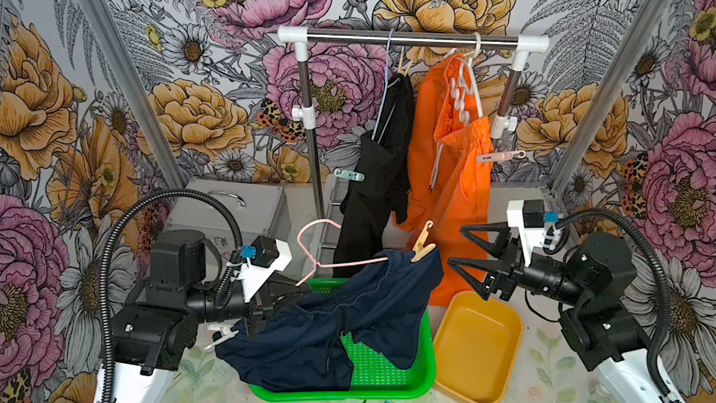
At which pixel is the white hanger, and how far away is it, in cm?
(470, 58), 71.4 cm
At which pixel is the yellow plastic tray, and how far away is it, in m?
(478, 337), 0.930 m
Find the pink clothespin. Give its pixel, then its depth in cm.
(482, 157), 67.4 cm
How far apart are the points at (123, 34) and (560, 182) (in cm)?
126.5
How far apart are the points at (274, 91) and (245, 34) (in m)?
0.151
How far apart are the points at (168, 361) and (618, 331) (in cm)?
55.6
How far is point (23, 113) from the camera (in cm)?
68.0
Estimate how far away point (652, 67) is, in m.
0.887
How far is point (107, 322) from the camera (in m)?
0.421
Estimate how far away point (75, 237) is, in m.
0.812
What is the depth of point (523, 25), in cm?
90.9
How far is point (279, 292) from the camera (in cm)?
55.9
